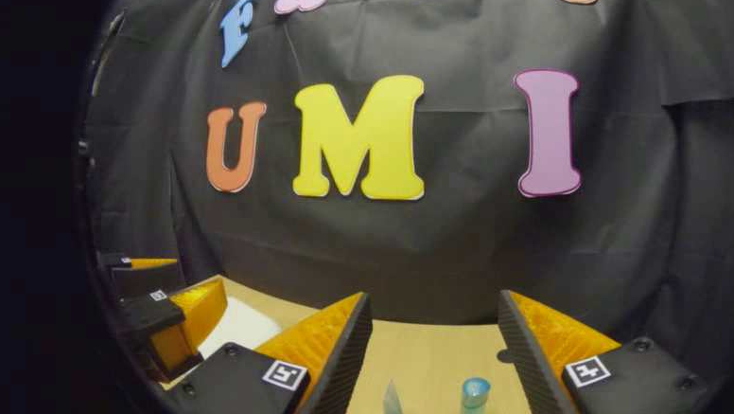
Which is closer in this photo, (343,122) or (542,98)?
(542,98)

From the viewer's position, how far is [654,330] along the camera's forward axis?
1.818ft

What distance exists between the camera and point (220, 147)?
98.0 centimetres

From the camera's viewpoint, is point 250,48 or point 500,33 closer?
point 500,33

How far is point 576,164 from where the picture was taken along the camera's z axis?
0.568m

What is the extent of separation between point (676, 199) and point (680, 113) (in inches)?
12.36

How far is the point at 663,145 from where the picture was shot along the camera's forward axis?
1.682 feet

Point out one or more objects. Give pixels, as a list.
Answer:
- upright blue-capped tube [473,405]

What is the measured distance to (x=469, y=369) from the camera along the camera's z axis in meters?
0.534

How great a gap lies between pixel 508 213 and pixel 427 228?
0.629 feet

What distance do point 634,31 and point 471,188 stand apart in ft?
2.654

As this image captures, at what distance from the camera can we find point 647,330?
0.582m

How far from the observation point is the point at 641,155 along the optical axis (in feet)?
1.757

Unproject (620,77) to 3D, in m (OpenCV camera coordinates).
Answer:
(0.678, -0.392, 0.522)

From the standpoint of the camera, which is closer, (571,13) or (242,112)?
(571,13)

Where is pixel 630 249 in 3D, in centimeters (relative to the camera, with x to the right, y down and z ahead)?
(68.3, 16.2, 56.7)

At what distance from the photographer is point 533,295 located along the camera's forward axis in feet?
2.126

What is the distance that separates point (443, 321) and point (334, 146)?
1.959 ft
